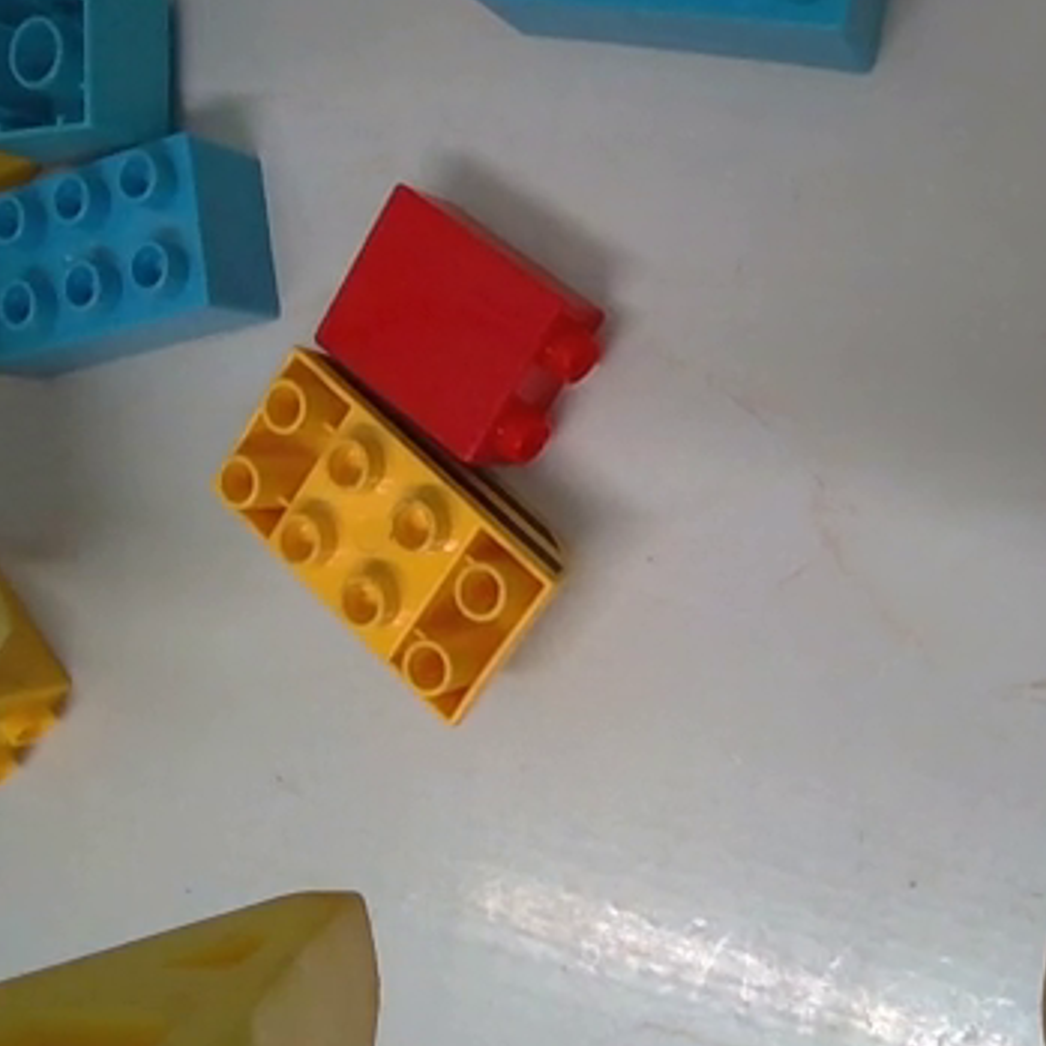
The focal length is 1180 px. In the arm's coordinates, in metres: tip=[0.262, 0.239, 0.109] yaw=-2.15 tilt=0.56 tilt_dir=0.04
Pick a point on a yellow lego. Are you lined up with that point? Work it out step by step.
Yellow lego: at (388, 531)
Where the gripper would land: (920, 737)
Offset right in the image: about -0.082 m
Offset up in the image: about 0.032 m
Image right, in the arm's axes = (cos(yaw), sin(yaw)) = (cos(-2.15), sin(-2.15)) = (-0.547, -0.837)
Image up, in the arm's axes = (-sin(yaw), cos(yaw)) = (0.837, -0.547)
Move = offset right * image right + offset up * image up = -0.082 * (-0.547, -0.837) + 0.032 * (0.837, -0.547) = (0.072, 0.051) m
Target = tip + move = (0.262, 0.239) + (0.072, 0.051) = (0.334, 0.290) m
Distance to move = sqrt(0.072^2 + 0.051^2) = 0.088 m
Lined up (within 0.02 m)? 0.088 >= 0.02, so no
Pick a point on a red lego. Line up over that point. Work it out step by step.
Red lego: at (463, 328)
Where the gripper would land: (920, 737)
Offset right in the image: about -0.072 m
Offset up in the image: about 0.065 m
Image right, in the arm's axes = (cos(yaw), sin(yaw)) = (cos(-2.15), sin(-2.15)) = (-0.547, -0.837)
Image up, in the arm's axes = (-sin(yaw), cos(yaw)) = (0.837, -0.547)
Move = offset right * image right + offset up * image up = -0.072 * (-0.547, -0.837) + 0.065 * (0.837, -0.547) = (0.094, 0.025) m
Target = tip + move = (0.262, 0.239) + (0.094, 0.025) = (0.356, 0.264) m
Distance to move = sqrt(0.094^2 + 0.025^2) = 0.097 m
Lined up before the move (within 0.02 m)? 0.097 >= 0.02, so no
